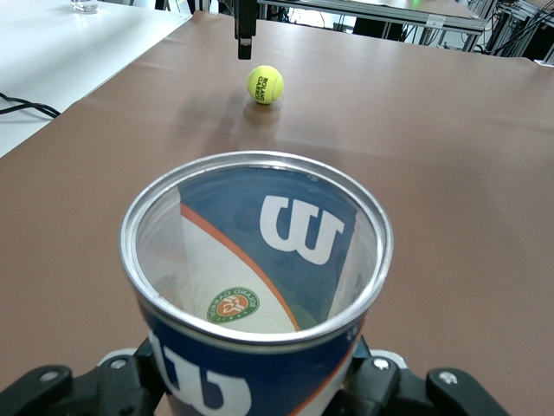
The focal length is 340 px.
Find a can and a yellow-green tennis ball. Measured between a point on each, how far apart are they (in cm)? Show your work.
Can: pixel (256, 253), depth ~ 15.7 cm
Yellow-green tennis ball: pixel (264, 84), depth ~ 61.1 cm
Offset in the image plane ~ 25.2 cm
Depth offset = 61.1 - 15.7 = 45.4 cm
Distance = sqrt(offset in the image plane**2 + depth offset**2) = sqrt(25.2**2 + 45.4**2) = 51.9 cm
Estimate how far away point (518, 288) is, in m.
0.360
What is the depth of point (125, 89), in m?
0.632
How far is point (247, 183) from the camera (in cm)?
14.4
